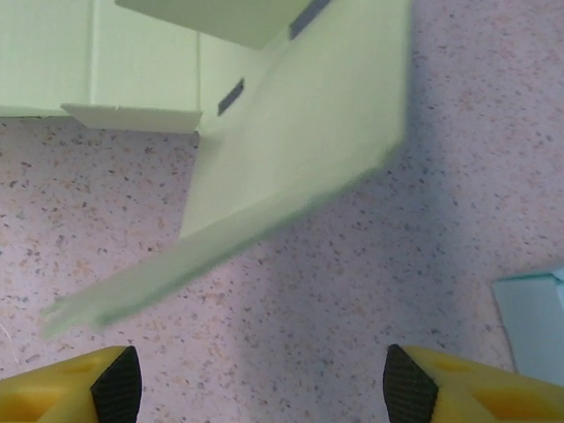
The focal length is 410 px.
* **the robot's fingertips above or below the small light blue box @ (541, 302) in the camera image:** below
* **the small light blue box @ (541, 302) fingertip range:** 20cm
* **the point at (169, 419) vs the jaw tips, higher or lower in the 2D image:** lower
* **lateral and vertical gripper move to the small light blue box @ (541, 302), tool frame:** right: 15cm and down: 7cm
